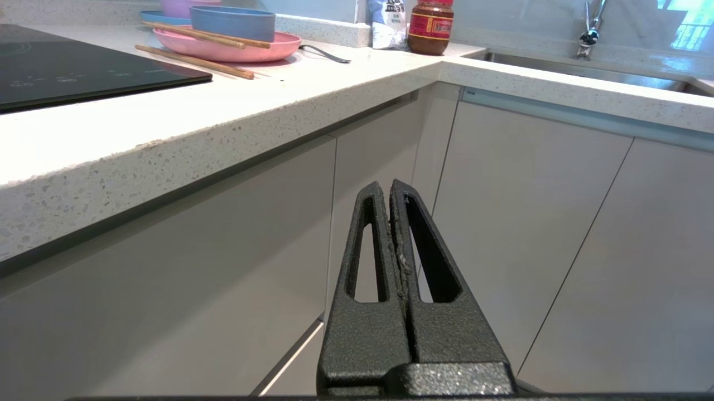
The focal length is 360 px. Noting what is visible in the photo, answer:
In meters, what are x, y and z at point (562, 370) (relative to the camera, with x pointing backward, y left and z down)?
(-0.887, -0.513, 0.409)

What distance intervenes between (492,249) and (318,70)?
1.953 ft

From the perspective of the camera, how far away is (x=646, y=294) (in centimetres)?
71.8

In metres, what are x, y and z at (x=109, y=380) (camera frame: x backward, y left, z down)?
(-0.296, 0.200, 0.144)

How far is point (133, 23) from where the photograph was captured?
2.461 ft

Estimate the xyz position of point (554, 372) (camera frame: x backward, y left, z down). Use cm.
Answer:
(-90.1, -50.2, 42.1)

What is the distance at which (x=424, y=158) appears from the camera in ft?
2.74

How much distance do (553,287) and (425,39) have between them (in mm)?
616

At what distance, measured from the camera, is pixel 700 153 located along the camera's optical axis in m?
0.58

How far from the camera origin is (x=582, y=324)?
2.672 feet

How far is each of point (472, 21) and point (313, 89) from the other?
3.485 ft

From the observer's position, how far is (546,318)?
2.799 ft

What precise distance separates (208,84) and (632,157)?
0.69 meters

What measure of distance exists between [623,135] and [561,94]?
0.414 ft

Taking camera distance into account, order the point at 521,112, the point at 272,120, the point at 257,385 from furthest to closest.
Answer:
the point at 521,112, the point at 257,385, the point at 272,120

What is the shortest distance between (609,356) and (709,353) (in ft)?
0.55

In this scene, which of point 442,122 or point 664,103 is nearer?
point 664,103

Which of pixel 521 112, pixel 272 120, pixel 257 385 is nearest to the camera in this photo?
pixel 272 120

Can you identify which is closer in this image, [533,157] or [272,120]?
[272,120]

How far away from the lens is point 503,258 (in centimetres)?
84.6

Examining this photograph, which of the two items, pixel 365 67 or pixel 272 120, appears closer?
pixel 272 120

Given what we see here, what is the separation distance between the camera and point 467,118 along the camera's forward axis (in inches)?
29.74

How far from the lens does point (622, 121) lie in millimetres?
620
